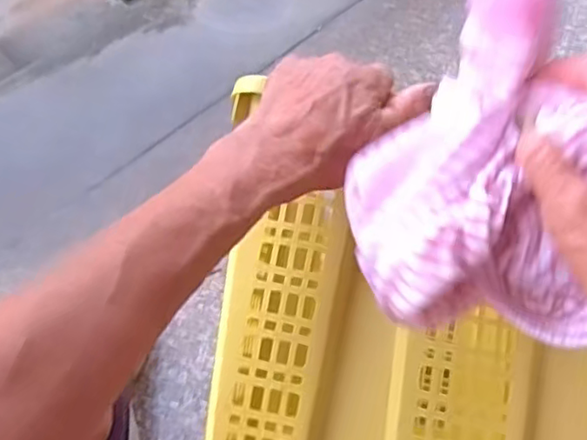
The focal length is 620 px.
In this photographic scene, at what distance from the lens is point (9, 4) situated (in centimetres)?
152.0

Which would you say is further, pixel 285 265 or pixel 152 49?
pixel 152 49

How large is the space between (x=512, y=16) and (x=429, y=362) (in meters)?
0.209

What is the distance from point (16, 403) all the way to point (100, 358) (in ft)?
0.109

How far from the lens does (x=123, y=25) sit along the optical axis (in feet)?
3.989

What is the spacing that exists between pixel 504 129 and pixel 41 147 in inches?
39.02

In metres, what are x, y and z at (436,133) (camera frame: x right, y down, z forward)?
(0.068, -0.041, 0.287)

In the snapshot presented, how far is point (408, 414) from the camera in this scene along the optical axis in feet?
1.232

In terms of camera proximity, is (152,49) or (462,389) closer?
(462,389)

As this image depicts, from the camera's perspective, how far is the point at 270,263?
1.333 feet

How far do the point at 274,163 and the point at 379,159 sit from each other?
6.0cm

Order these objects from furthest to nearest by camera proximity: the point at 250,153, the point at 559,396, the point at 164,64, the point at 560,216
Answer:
the point at 164,64 > the point at 559,396 > the point at 250,153 > the point at 560,216

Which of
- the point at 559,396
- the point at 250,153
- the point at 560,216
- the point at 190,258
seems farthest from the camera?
the point at 559,396

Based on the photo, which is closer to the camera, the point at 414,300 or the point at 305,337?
the point at 414,300

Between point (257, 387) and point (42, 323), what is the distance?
6.95 inches

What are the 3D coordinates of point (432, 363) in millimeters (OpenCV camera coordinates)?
(83, 84, 374)

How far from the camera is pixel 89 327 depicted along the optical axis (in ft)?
0.850

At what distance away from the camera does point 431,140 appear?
0.939ft

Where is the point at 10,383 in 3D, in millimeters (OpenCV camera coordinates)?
(-99, 57, 239)

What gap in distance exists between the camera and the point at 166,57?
45.65 inches

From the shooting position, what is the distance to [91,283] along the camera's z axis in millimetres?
267

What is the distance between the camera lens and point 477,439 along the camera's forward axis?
1.197 feet

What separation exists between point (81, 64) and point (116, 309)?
994mm
